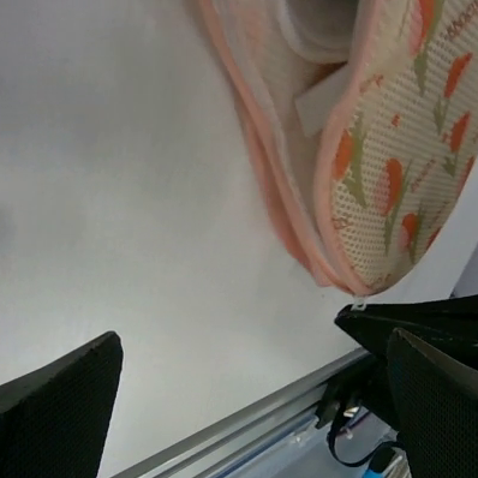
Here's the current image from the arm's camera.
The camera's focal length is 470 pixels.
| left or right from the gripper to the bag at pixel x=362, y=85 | right |
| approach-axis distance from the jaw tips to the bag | 87 millimeters |
